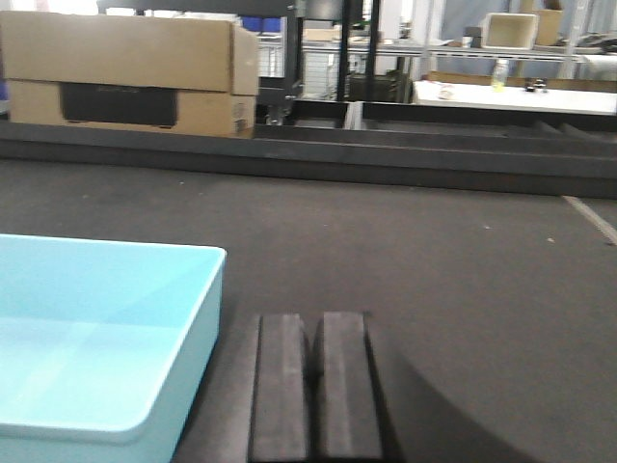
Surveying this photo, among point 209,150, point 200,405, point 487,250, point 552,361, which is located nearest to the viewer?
point 200,405

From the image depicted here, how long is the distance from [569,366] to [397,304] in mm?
184

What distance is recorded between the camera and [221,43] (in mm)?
904

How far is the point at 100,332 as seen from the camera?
1.652 feet

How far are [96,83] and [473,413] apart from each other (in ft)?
2.88

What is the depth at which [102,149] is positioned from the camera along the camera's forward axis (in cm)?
97.9

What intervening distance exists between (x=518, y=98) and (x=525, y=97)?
55 mm

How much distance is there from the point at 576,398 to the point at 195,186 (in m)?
0.69

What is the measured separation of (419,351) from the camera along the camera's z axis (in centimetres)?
49.6

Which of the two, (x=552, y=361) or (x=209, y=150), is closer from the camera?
(x=552, y=361)

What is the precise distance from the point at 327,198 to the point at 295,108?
104.7 centimetres

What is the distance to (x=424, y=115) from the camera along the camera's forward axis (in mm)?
1776

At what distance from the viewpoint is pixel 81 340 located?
0.49 metres

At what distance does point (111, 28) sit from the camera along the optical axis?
90.6 centimetres

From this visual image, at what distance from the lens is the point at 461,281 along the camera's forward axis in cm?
62.3

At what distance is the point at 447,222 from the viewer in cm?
79.0

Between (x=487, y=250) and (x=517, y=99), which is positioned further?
(x=517, y=99)

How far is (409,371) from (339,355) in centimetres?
1.3

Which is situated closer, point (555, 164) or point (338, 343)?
point (338, 343)

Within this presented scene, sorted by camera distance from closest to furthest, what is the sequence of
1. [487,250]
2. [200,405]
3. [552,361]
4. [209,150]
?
[200,405], [552,361], [487,250], [209,150]

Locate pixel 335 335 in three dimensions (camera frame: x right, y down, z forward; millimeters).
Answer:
(6, 25, 101)

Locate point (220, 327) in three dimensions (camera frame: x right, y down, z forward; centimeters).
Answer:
(-9.5, 12.1, 52.1)

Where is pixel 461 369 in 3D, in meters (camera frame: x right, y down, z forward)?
(0.151, 0.152, 0.473)
